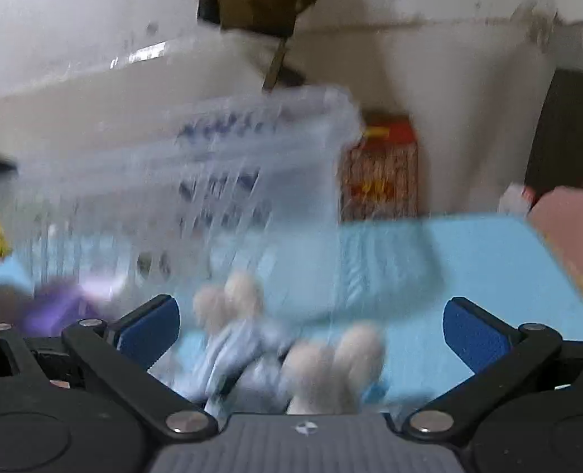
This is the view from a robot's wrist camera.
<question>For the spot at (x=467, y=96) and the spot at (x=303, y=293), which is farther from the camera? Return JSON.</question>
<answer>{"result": "spot at (x=467, y=96)"}</answer>
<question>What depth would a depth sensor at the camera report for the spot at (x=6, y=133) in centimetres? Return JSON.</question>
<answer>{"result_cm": 105.2}</answer>
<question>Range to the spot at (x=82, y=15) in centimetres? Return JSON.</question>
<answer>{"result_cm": 94.1}</answer>
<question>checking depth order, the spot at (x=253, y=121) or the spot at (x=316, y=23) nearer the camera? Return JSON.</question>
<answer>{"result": "spot at (x=253, y=121)"}</answer>
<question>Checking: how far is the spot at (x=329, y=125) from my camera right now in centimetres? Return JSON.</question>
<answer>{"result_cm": 20.0}</answer>
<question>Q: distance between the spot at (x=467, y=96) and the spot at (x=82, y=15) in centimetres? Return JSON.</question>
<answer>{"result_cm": 113.5}</answer>
